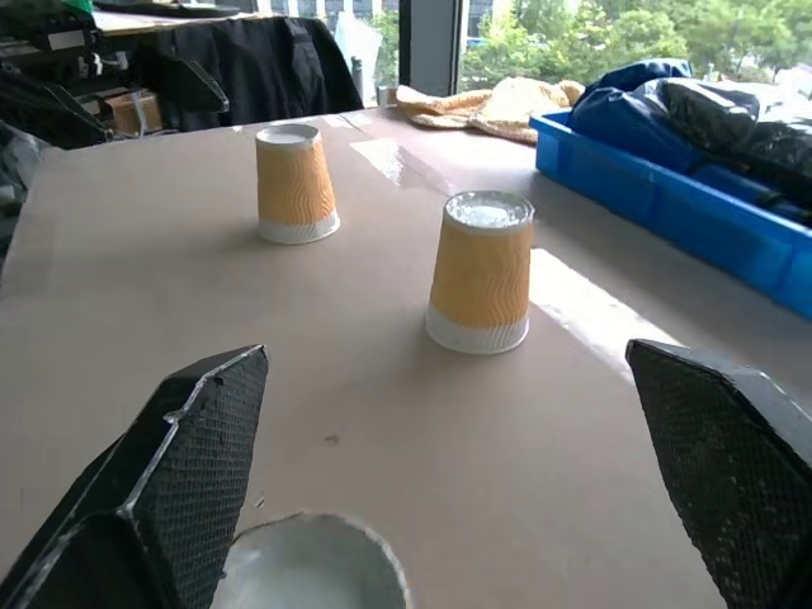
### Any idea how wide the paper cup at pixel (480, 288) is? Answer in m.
approx. 0.057 m

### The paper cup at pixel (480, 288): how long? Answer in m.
approx. 0.101 m

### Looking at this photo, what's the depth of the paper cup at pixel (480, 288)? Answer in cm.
approx. 29.5 cm

